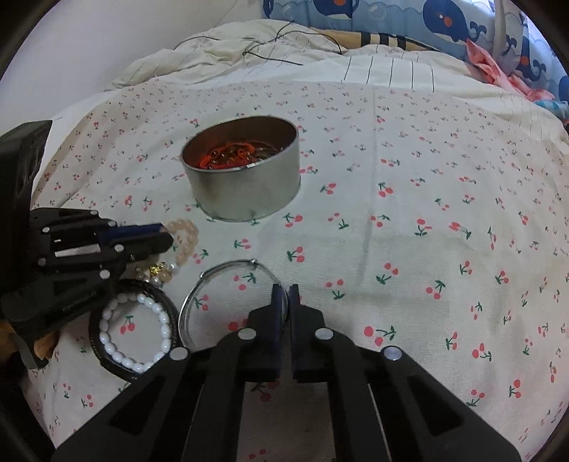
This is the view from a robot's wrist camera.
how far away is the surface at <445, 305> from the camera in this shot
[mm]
97 millimeters

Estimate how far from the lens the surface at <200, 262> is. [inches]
5.6 inches

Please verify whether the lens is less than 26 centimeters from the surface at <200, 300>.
yes

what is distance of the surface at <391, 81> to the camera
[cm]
36.9 centimeters

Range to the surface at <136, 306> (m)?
0.128 meters

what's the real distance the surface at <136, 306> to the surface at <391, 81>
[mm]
599 millimeters

